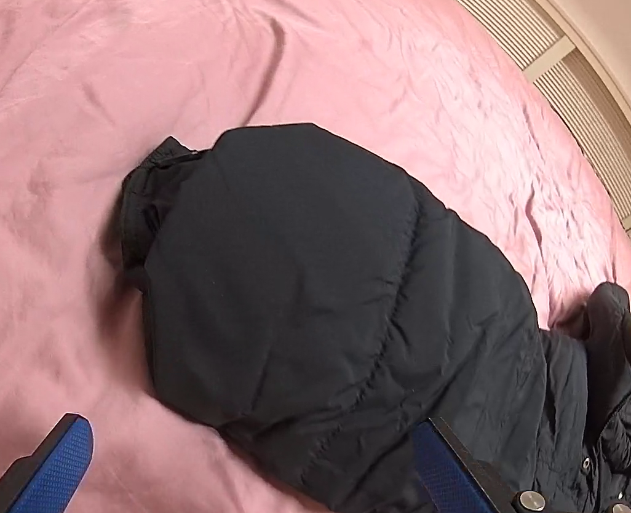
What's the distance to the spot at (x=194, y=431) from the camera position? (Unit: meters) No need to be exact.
Approximately 0.15 m

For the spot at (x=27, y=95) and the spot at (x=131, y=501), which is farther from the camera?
The spot at (x=27, y=95)

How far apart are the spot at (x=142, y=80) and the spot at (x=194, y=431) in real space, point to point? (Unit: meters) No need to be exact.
Approximately 0.21 m

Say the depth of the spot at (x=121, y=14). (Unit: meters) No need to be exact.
Approximately 0.21 m

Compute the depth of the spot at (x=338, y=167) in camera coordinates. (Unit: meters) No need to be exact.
Approximately 0.18 m

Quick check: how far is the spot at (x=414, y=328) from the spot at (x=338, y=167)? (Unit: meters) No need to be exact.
Approximately 0.09 m

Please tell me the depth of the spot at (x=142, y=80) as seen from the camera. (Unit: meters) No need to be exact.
Approximately 0.20 m

